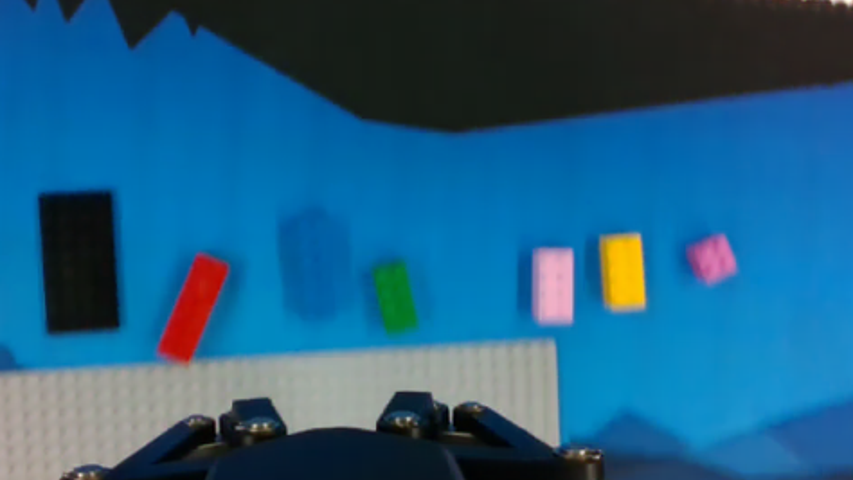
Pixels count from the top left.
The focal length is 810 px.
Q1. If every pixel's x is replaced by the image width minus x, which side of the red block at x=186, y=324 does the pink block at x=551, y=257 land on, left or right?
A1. left

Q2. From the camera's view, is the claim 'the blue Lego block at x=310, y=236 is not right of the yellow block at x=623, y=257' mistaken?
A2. no

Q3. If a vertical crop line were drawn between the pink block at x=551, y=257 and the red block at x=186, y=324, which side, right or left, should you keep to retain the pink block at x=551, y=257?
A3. right

